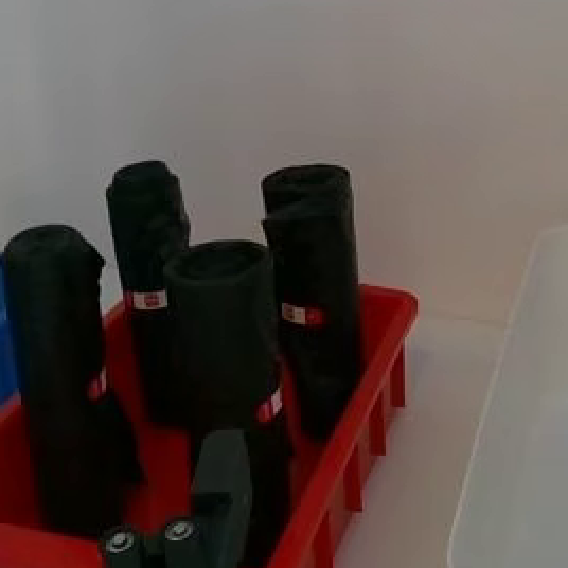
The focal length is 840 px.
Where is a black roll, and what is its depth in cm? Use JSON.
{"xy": [310, 217], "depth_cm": 42.5}
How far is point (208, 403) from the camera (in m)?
0.364
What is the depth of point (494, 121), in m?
0.556
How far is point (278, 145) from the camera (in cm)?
61.0
